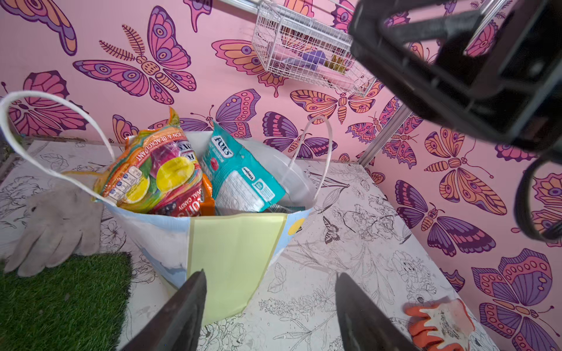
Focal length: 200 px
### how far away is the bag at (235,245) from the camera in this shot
Roughly 22 centimeters.

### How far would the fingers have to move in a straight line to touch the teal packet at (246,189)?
Around 15 centimeters to the teal packet.

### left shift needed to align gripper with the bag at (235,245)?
Yes

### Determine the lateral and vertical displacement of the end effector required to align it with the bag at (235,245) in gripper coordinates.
You'd move 4 centimeters left and 8 centimeters down.

